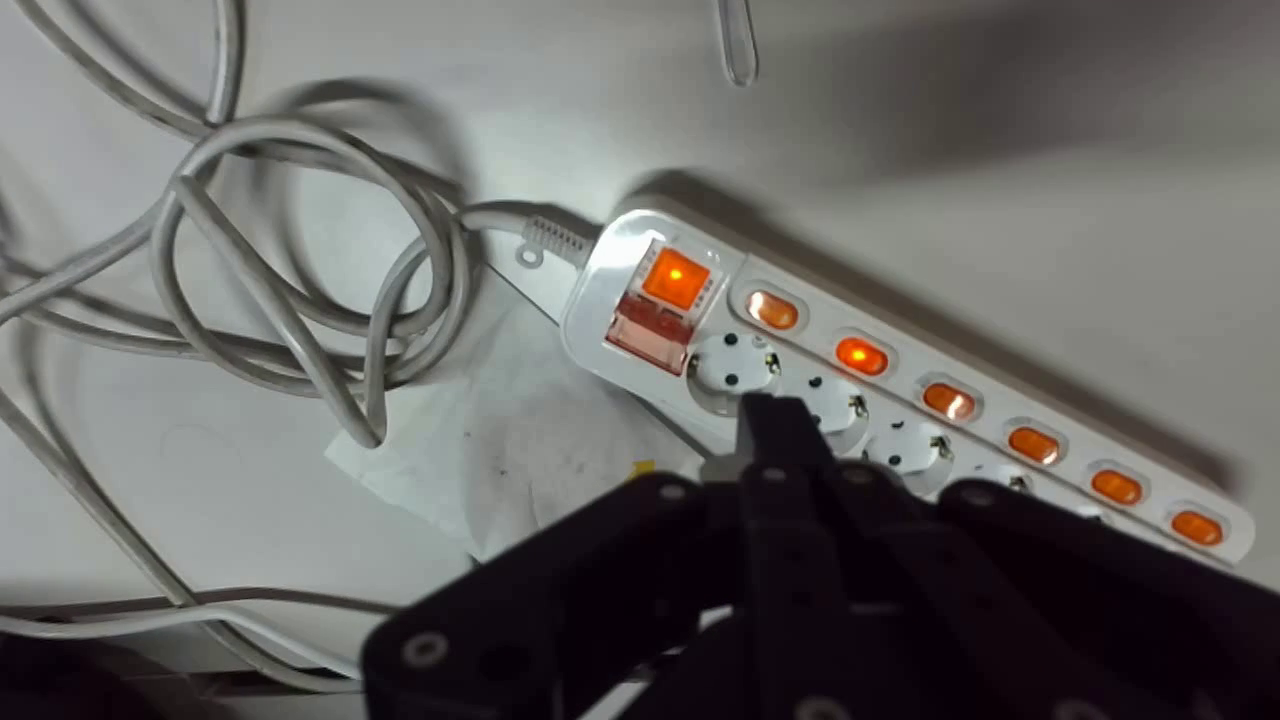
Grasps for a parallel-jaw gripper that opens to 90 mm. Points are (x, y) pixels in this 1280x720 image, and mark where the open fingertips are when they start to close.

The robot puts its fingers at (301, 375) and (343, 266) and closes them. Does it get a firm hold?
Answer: Yes

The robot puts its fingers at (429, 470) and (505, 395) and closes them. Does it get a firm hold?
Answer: No

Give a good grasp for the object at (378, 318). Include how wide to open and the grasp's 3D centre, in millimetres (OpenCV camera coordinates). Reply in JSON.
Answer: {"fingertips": [[227, 106], [280, 173]], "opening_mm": 31, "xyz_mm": [-160, -91, 301]}

